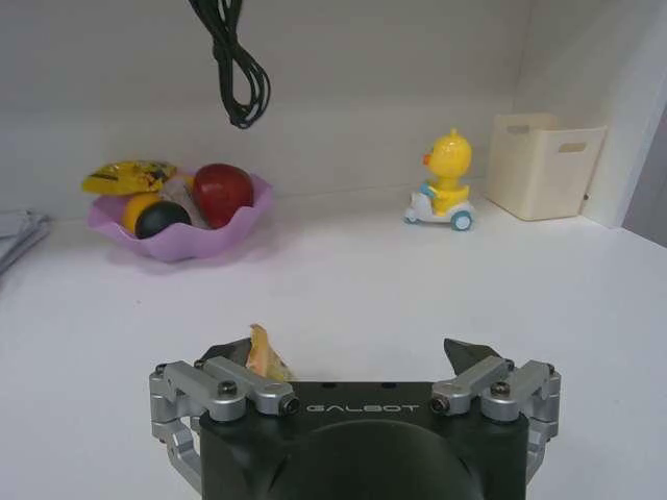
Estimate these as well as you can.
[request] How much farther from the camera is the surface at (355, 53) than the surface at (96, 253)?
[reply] 0.092 metres
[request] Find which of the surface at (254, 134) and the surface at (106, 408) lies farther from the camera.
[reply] the surface at (254, 134)
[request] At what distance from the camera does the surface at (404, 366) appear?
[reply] 0.311 metres
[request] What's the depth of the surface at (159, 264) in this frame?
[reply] 0.462 metres
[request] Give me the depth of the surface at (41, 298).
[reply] 0.404 metres
